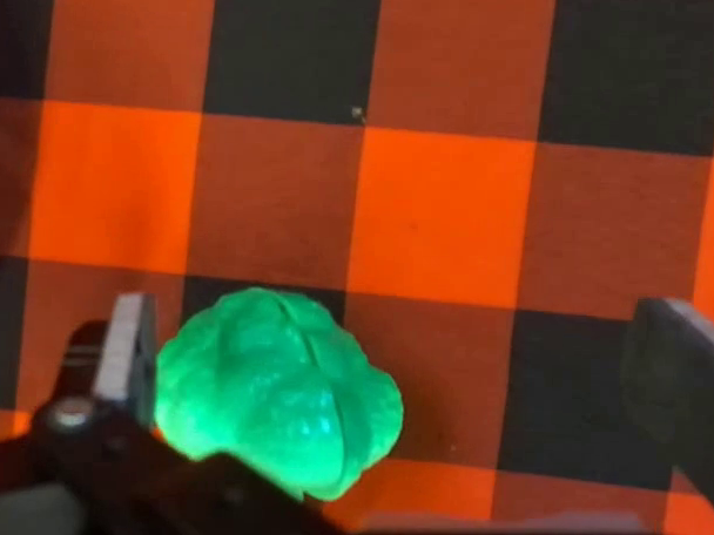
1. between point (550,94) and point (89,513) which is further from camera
Point (550,94).
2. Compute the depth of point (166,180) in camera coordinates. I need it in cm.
Approximately 20.8 cm.
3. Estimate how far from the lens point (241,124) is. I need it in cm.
Approximately 20.8 cm.
